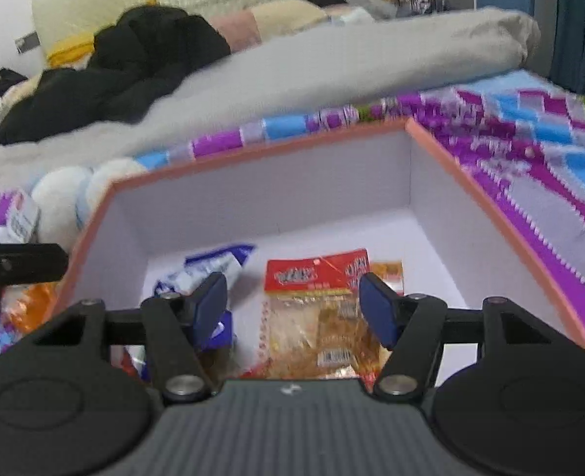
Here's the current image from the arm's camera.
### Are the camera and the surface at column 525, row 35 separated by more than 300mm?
Yes.

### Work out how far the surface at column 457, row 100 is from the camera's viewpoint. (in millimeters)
508mm.

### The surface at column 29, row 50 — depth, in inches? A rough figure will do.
57in.

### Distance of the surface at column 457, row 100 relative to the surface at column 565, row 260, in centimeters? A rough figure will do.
32cm.

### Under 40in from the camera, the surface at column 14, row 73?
No.

